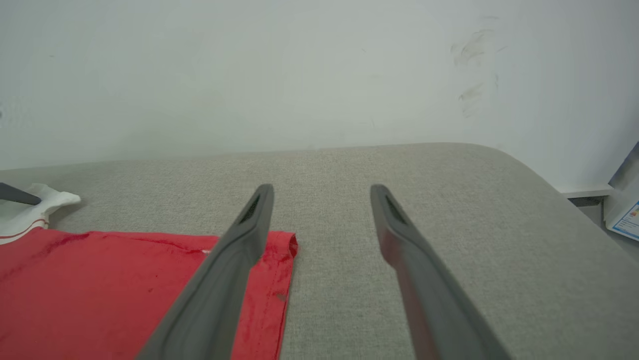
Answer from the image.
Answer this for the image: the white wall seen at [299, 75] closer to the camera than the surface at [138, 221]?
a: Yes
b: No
b
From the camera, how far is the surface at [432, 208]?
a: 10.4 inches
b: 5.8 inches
a
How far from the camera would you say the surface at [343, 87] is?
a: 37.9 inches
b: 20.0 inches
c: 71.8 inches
b
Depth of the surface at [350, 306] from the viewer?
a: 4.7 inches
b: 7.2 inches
b
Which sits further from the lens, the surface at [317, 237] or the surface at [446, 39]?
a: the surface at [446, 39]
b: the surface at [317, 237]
a
